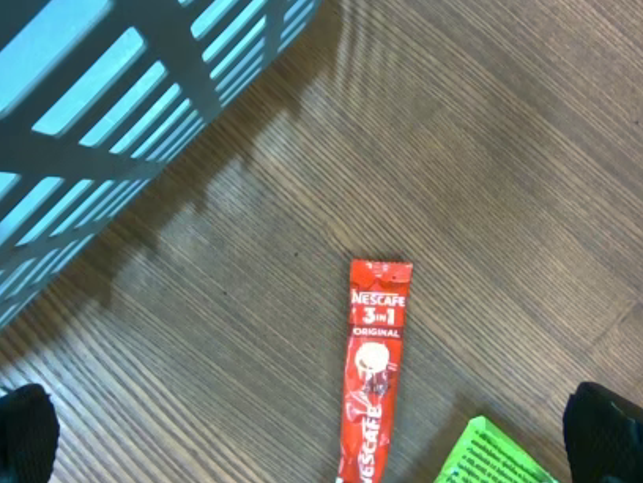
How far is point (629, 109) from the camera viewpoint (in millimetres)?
300

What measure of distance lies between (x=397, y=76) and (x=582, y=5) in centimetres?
11.7

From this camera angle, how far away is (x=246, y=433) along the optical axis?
0.957 ft

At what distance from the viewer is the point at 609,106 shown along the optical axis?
0.30 meters

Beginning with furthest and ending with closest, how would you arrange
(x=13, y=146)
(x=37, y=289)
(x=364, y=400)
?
(x=364, y=400), (x=37, y=289), (x=13, y=146)

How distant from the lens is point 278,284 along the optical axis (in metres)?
0.29

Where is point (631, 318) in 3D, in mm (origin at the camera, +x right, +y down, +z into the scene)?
(183, 45, 303)

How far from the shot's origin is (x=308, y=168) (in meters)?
0.29

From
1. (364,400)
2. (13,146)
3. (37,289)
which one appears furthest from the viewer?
(364,400)

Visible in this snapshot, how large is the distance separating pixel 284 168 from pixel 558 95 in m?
0.17

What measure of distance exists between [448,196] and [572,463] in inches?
8.34

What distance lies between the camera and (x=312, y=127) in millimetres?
289

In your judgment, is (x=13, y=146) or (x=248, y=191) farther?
(x=248, y=191)

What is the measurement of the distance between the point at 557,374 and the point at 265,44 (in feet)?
0.80

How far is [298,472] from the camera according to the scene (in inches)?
11.58

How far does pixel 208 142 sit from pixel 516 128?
0.18m

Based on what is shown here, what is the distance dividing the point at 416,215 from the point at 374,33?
0.11 meters

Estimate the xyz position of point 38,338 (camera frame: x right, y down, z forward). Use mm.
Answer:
(-158, 54, 283)

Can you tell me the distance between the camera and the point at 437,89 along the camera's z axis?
29.2cm

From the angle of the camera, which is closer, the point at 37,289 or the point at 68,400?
the point at 37,289

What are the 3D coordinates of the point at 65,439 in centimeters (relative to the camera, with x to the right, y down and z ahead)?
(-14.4, 11.1, 28.6)

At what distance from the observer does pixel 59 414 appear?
285 mm

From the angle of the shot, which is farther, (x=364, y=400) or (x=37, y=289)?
(x=364, y=400)
